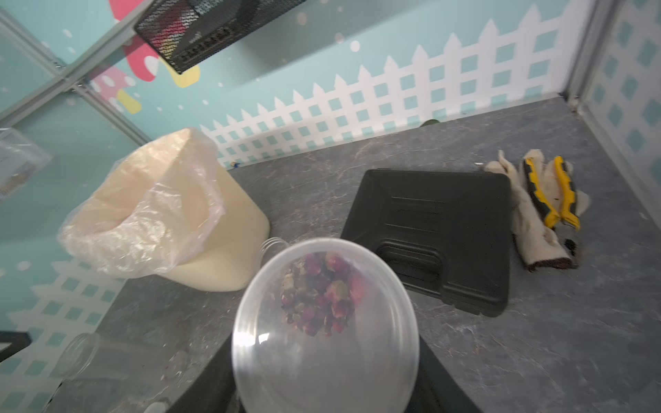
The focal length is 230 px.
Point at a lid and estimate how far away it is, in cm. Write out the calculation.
Pixel: (432, 220)
Endpoints: (423, 293), (430, 172)
Size in the image = √((430 - 423)² + (293 - 172)²) = 121 px
Physical size ≈ 18.1 cm
Depth = focal length · physical size / size in the image = 230 · 18.1 / 121 = 34.4 cm
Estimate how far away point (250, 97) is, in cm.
63.5
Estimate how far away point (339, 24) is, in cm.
47.0
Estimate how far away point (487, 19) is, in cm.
41.9
